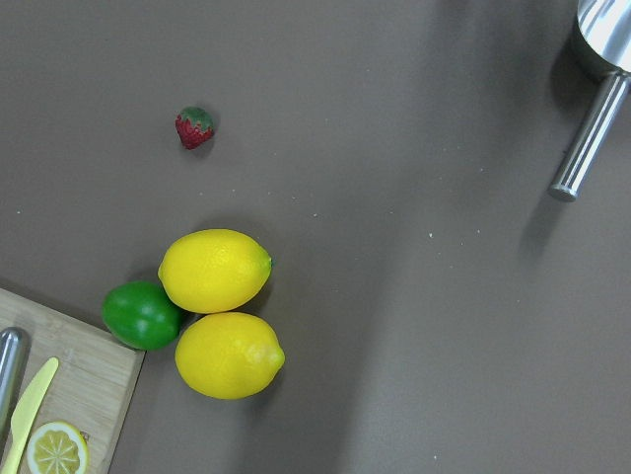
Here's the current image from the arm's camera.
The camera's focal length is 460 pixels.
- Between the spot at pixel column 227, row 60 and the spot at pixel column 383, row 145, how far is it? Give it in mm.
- Around 163mm.
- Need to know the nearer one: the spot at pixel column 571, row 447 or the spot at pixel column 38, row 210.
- The spot at pixel column 571, row 447.
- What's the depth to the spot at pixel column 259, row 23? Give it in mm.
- Around 411mm.
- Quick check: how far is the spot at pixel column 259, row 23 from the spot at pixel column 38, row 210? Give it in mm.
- Around 277mm.
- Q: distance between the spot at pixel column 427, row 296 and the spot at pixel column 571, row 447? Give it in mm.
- Around 153mm.
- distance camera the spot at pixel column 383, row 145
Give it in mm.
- Around 383mm.
